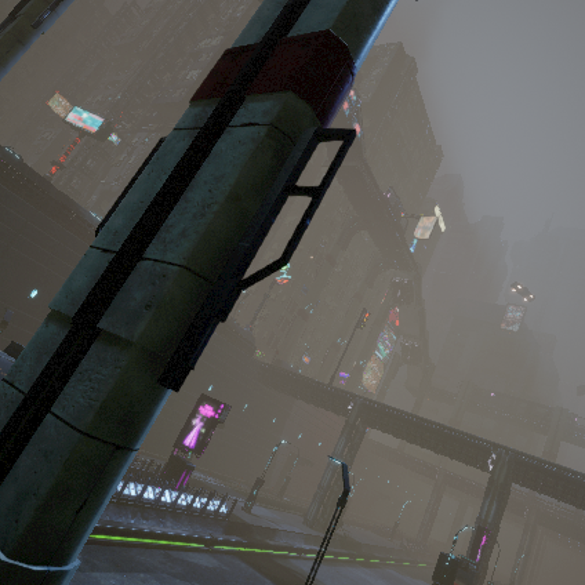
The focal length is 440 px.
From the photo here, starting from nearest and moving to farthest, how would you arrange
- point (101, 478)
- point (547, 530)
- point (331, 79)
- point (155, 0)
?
point (101, 478) < point (331, 79) < point (547, 530) < point (155, 0)

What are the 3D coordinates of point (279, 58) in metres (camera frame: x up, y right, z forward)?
(3.05, -0.13, 6.03)

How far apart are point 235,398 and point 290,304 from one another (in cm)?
2241

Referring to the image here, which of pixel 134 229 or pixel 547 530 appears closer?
pixel 134 229

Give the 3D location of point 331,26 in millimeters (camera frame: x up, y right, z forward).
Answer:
(3400, 541, 5857)

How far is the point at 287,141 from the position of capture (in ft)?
17.6

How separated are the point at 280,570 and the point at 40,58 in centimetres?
8943

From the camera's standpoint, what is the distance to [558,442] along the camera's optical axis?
67935 millimetres

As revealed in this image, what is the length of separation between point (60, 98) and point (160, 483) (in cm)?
7459

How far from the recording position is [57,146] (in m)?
67.3

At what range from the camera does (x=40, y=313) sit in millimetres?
31712

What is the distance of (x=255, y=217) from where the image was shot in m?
5.08

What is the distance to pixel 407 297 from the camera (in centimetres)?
7310

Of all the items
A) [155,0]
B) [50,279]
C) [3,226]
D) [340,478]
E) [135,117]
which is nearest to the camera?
[3,226]

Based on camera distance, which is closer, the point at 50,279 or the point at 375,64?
the point at 50,279

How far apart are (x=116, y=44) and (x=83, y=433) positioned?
86.4 metres

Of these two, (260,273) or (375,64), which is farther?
(375,64)

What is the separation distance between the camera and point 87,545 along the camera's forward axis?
58.0 feet

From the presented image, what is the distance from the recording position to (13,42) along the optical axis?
16874 millimetres

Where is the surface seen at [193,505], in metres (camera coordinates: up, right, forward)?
(-12.07, -5.44, 25.01)

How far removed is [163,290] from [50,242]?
30402mm

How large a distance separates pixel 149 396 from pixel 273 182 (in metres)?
2.71

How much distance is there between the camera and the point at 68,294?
5.59 m
